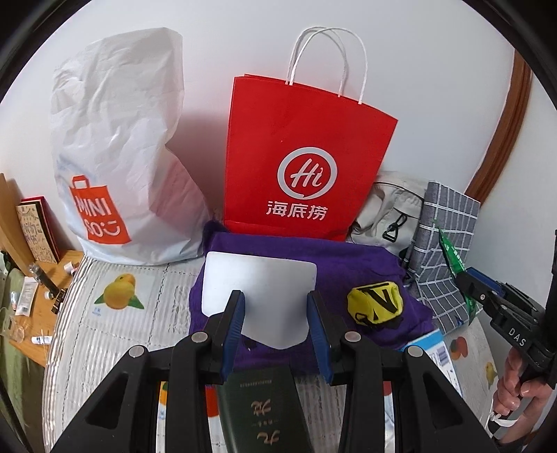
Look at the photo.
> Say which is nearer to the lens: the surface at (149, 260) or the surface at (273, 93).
the surface at (273, 93)
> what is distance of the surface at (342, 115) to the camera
~0.228 m
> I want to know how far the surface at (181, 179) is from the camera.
~0.253 m
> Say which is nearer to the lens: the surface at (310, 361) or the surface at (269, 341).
the surface at (269, 341)
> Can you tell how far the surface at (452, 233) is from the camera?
~0.341 m
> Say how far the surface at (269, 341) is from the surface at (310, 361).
~0.128 m
